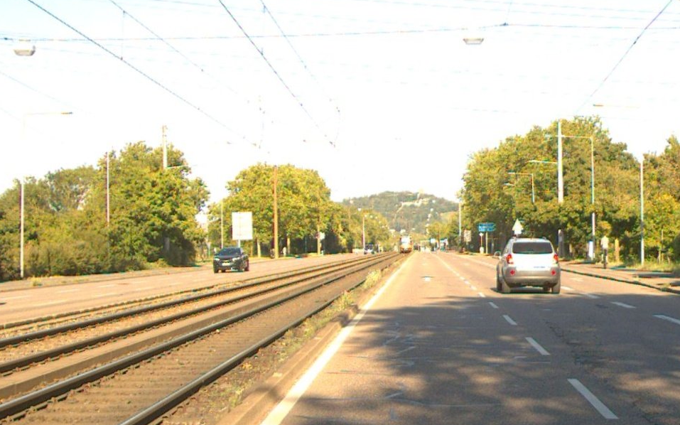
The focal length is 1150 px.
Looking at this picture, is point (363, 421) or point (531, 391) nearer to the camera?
point (363, 421)

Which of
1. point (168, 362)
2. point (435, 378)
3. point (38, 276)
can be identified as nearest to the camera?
point (435, 378)

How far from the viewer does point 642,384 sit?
1257cm

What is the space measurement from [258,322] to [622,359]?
40.6 feet

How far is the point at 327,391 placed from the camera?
12.5 m

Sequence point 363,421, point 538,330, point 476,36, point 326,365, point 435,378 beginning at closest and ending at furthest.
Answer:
1. point 363,421
2. point 435,378
3. point 326,365
4. point 538,330
5. point 476,36

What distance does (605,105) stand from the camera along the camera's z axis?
2426 inches

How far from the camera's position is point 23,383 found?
13.9m

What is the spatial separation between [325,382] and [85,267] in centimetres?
6219

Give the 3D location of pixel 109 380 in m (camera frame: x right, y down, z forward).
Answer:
(-2.88, 2.02, 14.78)

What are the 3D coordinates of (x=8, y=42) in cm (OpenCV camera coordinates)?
(-1088, -535, 3947)

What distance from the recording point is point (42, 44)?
3936 cm

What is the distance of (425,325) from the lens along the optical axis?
2209 centimetres

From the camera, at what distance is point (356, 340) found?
1899 centimetres

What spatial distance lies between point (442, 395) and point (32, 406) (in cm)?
419

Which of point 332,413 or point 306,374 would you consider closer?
point 332,413

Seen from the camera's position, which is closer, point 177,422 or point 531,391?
point 177,422

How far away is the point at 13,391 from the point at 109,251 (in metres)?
65.2

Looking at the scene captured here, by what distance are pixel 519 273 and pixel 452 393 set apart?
22.7 metres

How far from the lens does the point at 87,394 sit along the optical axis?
1377 centimetres

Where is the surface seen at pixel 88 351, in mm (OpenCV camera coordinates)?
(-4093, 2174, 19297)

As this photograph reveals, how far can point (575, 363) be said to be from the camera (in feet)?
49.1

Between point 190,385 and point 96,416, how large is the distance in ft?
8.32
